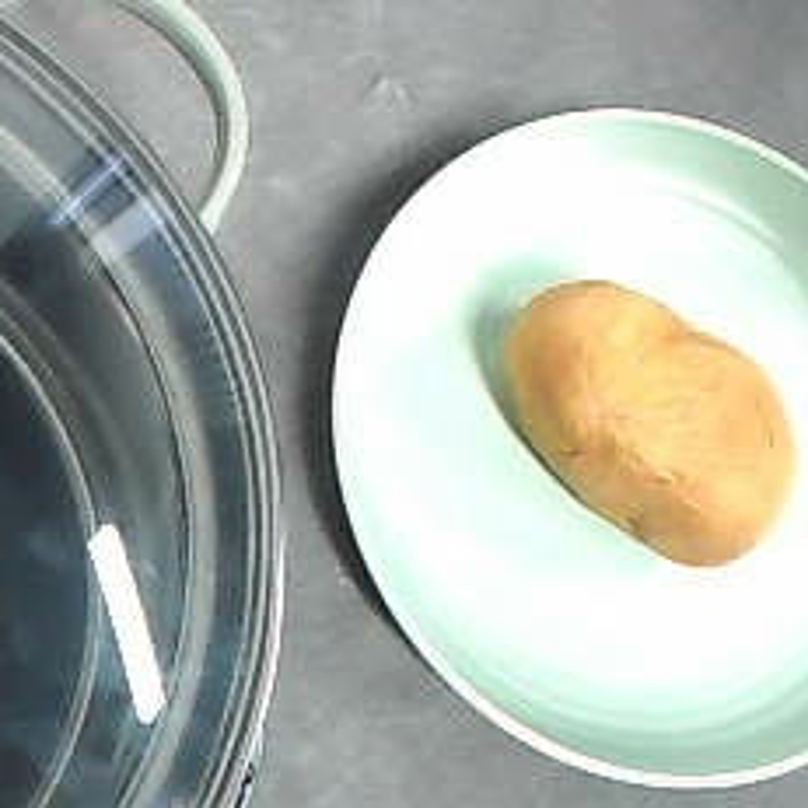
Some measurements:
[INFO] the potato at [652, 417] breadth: 5.8 centimeters
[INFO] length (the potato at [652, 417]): 9.2 centimeters
